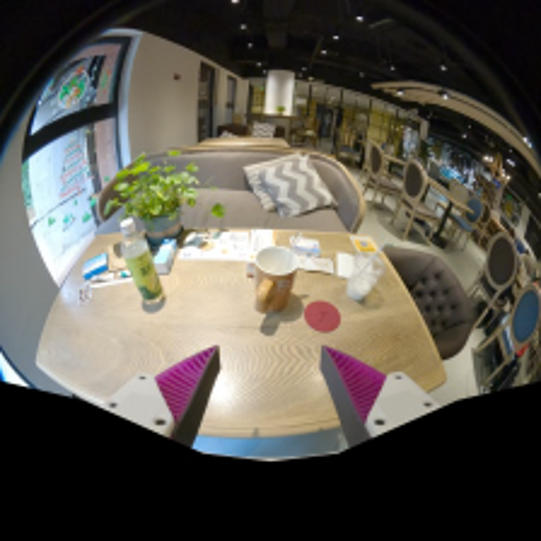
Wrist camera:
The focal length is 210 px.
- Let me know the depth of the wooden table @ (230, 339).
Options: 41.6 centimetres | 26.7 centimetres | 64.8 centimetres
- 41.6 centimetres
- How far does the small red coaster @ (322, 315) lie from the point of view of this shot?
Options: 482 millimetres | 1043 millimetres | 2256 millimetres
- 482 millimetres
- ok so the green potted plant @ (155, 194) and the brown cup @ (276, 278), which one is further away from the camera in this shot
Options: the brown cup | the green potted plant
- the green potted plant
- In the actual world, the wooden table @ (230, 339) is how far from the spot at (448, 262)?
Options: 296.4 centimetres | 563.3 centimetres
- 296.4 centimetres
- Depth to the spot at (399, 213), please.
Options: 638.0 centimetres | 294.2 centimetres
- 294.2 centimetres
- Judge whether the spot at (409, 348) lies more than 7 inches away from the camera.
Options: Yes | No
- Yes
